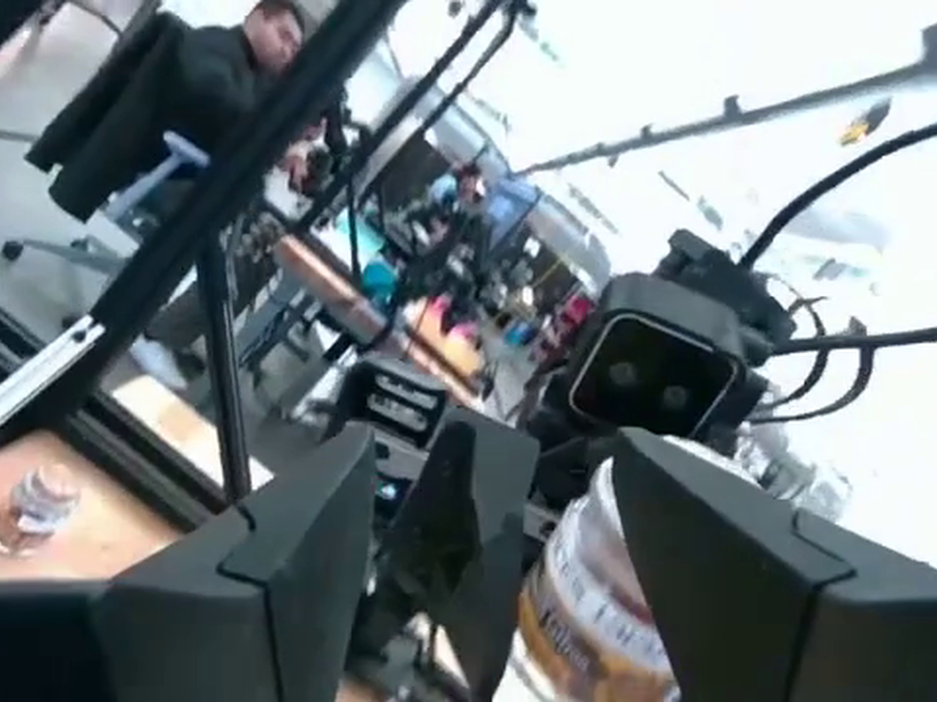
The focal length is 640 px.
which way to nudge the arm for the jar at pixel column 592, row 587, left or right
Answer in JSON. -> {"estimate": "right"}
